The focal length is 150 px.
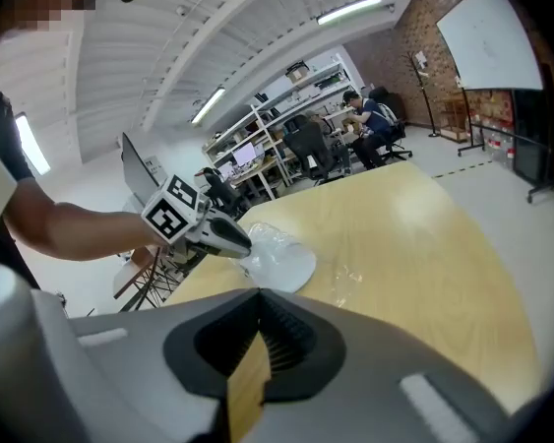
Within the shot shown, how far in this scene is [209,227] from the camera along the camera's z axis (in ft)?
0.797

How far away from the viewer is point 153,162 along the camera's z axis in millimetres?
2352

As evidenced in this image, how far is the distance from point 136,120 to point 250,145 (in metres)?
2.441

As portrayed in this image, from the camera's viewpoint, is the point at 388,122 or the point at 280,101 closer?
the point at 388,122

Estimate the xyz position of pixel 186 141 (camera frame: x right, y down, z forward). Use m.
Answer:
(-2.339, -2.100, 3.153)

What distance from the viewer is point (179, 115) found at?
2.707 m

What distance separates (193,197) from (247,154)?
3.117m

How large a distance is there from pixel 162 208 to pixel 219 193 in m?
2.296

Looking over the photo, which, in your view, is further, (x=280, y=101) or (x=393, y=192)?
(x=280, y=101)

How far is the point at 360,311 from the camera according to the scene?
0.142m

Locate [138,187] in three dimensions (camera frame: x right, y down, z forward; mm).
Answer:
(-1568, -376, 1251)

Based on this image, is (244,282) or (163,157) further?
(163,157)

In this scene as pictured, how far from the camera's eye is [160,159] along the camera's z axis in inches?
98.72

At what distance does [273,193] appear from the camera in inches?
109.16

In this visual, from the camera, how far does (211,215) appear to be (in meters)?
0.269

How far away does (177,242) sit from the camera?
19.6cm

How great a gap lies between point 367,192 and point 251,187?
3600 millimetres

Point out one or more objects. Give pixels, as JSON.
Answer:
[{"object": "bag", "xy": [279, 260]}]
